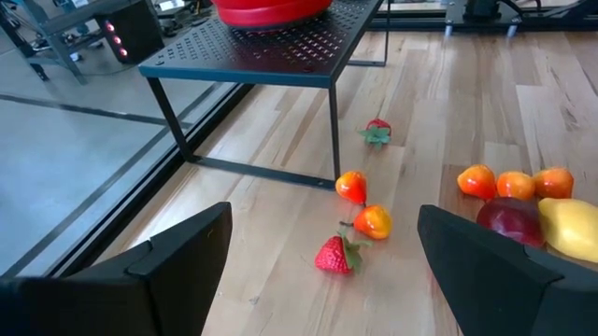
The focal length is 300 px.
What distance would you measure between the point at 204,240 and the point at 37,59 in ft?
12.41

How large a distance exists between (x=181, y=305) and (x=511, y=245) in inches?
3.19

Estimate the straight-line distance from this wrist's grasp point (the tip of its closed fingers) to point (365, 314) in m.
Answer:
0.17

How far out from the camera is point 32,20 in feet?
7.98

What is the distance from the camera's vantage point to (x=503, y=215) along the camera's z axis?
0.798ft

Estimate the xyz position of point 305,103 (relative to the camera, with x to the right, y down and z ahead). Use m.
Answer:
(0.007, -0.107, 0.483)

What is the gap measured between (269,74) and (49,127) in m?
2.76

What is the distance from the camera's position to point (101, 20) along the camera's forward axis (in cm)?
272.0

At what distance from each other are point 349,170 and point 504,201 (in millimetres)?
158

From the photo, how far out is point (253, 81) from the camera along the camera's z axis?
11.06 inches

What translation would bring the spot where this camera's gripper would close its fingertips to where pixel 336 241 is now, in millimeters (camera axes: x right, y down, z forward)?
(21, 42, 150)

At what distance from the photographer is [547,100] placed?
406 millimetres

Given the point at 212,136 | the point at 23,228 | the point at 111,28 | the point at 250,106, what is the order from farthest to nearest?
the point at 111,28, the point at 23,228, the point at 250,106, the point at 212,136

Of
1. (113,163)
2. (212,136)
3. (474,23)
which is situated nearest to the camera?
(212,136)

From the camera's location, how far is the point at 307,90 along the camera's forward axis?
1.677ft

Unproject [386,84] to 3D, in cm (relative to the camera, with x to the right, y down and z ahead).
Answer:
(14.0, -14.1, 49.3)

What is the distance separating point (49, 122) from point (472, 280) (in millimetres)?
3031

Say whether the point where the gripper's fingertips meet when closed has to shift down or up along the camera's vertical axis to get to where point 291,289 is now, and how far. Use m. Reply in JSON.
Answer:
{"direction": "down", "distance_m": 0.085}

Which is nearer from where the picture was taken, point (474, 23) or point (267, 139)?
point (267, 139)

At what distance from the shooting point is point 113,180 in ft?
5.59

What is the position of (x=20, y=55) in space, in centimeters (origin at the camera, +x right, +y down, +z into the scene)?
(-276.2, -113.1, 295.0)

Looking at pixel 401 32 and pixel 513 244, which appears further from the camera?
pixel 401 32

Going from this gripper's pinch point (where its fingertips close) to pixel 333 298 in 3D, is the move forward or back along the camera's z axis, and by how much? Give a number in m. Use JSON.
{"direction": "forward", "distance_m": 0.143}

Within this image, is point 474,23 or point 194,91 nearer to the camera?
point 474,23

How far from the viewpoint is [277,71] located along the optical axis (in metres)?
0.27

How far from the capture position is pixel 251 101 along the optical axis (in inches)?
20.09

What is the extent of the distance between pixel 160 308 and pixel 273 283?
22.0 cm
